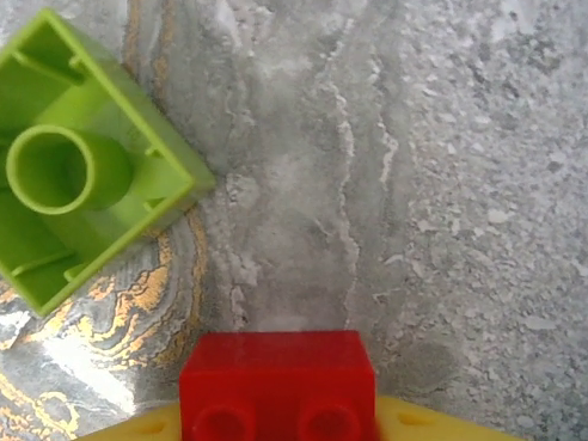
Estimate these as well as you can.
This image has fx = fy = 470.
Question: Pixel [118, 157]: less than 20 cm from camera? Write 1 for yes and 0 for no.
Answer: 1

